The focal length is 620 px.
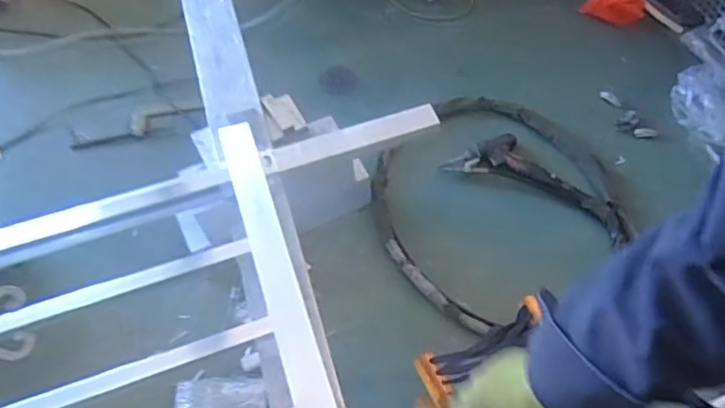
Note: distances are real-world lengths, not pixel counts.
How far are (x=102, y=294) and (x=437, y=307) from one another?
0.688 m

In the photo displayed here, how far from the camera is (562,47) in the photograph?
1.707 m

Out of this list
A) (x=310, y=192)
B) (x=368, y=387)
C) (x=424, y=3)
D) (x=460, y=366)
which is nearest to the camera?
(x=460, y=366)

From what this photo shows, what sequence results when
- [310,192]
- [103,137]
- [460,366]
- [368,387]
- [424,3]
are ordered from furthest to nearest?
[424,3], [103,137], [310,192], [368,387], [460,366]

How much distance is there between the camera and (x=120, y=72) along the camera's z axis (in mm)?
1727

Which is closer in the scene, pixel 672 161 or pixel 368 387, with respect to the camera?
pixel 368 387

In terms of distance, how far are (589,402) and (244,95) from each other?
2.784 ft

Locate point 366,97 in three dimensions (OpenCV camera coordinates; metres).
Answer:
(0.015, -0.294, 1.705)

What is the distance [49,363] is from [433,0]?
4.408ft

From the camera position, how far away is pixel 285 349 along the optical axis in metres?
0.842

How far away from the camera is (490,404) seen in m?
0.531

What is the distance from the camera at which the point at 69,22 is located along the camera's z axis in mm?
1807

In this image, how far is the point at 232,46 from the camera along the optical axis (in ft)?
4.010

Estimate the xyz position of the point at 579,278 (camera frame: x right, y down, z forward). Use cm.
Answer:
(49.3, 16.9, 136.6)

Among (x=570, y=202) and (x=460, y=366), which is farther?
(x=570, y=202)

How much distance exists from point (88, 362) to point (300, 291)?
59.4 cm

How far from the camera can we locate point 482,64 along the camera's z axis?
1673 mm

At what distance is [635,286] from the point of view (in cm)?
47.6

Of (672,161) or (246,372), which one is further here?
(672,161)

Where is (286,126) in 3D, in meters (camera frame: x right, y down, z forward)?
(-0.145, -0.151, 1.223)

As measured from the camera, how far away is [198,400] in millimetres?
1258

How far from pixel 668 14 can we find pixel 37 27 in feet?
5.823

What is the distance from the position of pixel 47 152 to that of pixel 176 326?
1.912 ft
